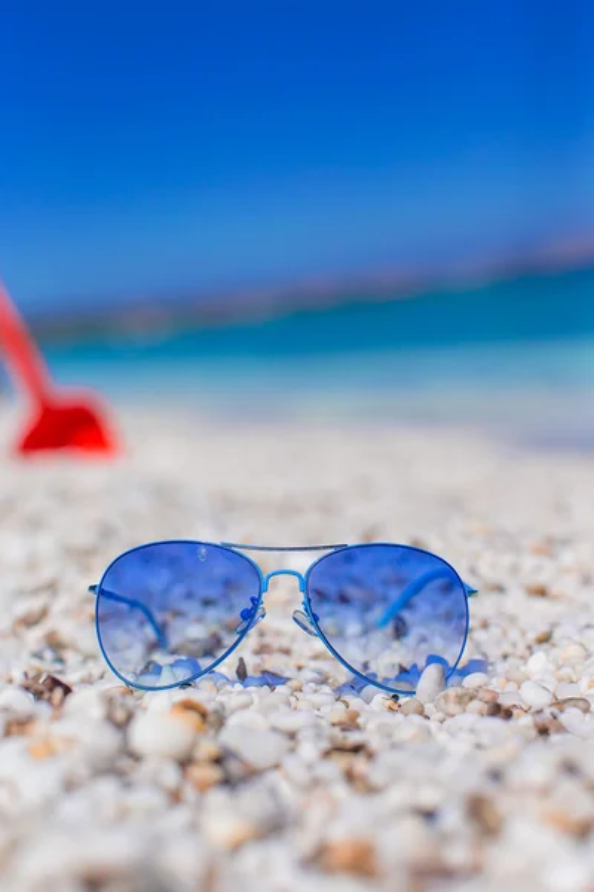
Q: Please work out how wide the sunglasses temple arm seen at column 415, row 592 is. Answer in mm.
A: 5
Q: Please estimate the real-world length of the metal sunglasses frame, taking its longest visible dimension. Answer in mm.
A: 141
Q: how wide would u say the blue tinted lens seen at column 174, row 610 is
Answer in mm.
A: 66
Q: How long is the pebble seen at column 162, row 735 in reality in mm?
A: 21
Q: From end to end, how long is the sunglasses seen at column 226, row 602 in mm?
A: 142
